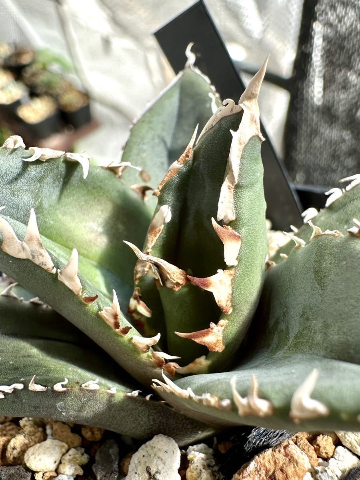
The straight-line distance between the dried leaf tip located at (239, 143) and the tan pebble located at (45, 455) is 9.4 centimetres.
The brown rock located at (23, 444) appears at a camera distance of 18.1 centimetres.
In the real world, the longest dimension of the tan pebble located at (45, 455) is about 1.1 centimetres.
Width-wise, the tan pebble located at (45, 455) comes in at 0.8 centimetres.
